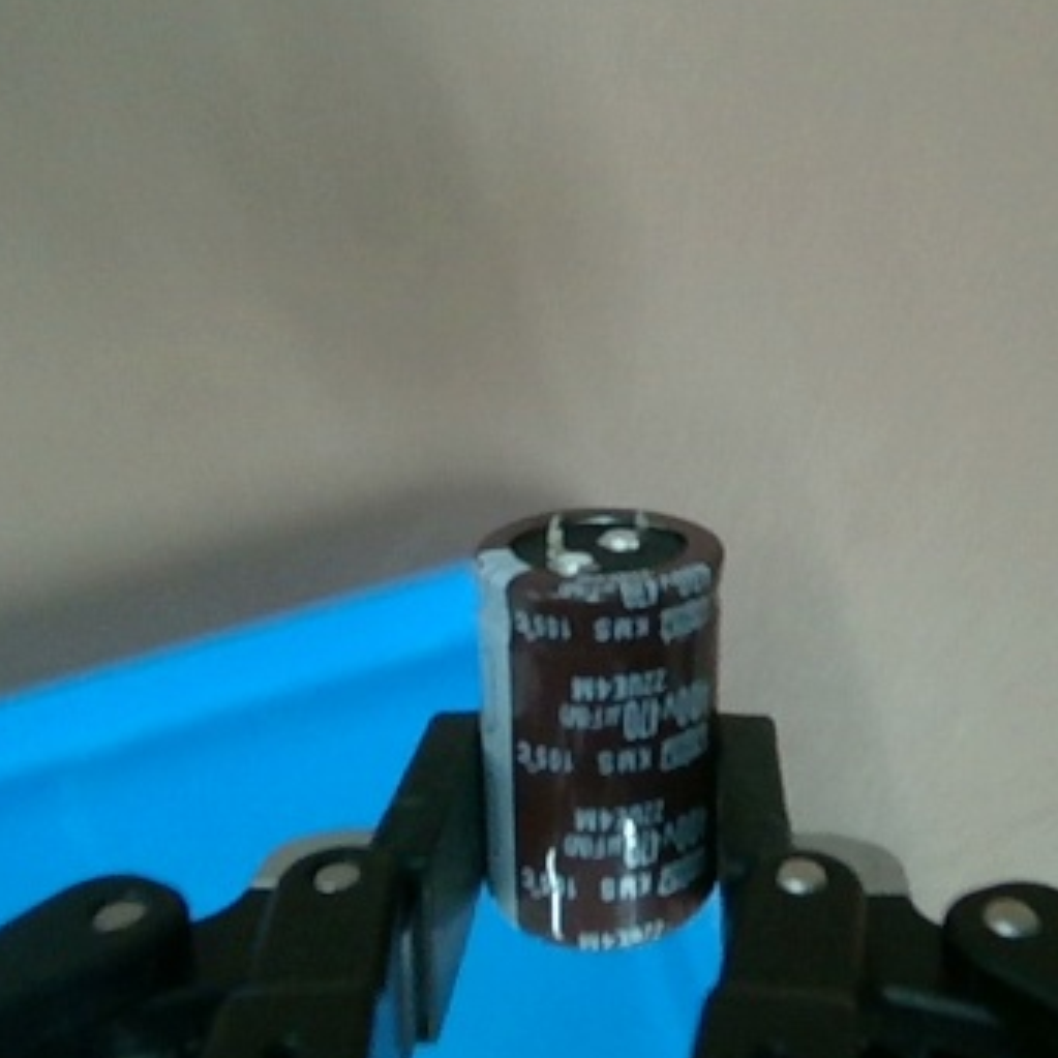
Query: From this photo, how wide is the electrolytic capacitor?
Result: ~28 millimetres
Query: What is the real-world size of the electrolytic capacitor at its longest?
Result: ~53 millimetres
